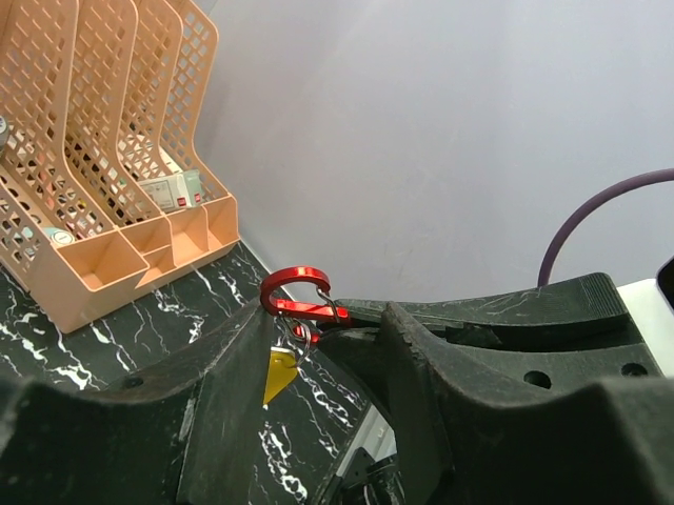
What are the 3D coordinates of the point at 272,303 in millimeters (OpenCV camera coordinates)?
(-18, 16, 134)

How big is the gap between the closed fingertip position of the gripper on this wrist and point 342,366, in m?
0.025

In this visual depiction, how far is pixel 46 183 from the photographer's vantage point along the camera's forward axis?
0.528 metres

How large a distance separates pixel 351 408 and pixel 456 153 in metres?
0.460

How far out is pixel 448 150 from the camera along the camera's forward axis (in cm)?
64.9

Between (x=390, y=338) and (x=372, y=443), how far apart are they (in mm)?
646

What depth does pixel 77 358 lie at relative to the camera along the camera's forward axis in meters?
0.463

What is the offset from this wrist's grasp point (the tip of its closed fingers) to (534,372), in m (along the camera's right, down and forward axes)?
(0.077, 0.024, 0.001)

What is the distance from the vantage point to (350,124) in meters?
0.703

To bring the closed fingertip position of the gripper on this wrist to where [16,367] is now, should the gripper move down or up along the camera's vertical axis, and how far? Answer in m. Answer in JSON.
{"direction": "down", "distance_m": 0.096}

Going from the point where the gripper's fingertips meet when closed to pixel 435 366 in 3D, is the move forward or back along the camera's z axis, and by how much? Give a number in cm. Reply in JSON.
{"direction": "back", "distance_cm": 6.5}

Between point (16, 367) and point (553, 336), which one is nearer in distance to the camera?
point (553, 336)

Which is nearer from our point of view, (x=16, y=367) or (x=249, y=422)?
(x=249, y=422)

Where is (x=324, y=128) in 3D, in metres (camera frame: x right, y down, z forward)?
(-0.008, -0.222, 0.723)

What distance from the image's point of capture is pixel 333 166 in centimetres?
73.5

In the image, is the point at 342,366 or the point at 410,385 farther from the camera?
the point at 342,366

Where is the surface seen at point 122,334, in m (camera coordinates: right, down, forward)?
(-0.261, 0.100, 0.518)

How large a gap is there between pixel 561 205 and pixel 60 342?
0.684 meters

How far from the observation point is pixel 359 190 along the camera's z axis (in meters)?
0.728

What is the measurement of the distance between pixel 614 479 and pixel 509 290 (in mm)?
693

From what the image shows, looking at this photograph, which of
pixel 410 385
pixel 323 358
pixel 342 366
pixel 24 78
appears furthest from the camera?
pixel 323 358

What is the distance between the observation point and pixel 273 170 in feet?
2.581

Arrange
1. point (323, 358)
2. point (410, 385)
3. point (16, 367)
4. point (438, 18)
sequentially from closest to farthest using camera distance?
point (410, 385), point (16, 367), point (438, 18), point (323, 358)

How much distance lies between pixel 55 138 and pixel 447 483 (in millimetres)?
585

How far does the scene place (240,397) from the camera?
3.79 inches

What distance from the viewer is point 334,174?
73.8 centimetres

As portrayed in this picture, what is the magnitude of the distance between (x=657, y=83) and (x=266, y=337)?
25.14 inches
